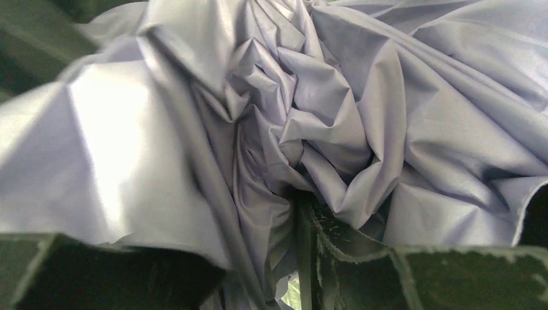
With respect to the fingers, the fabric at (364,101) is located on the right.
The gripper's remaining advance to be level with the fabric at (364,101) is 7 millimetres.
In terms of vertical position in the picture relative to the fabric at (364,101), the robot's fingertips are further down.
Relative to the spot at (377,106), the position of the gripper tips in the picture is lower.
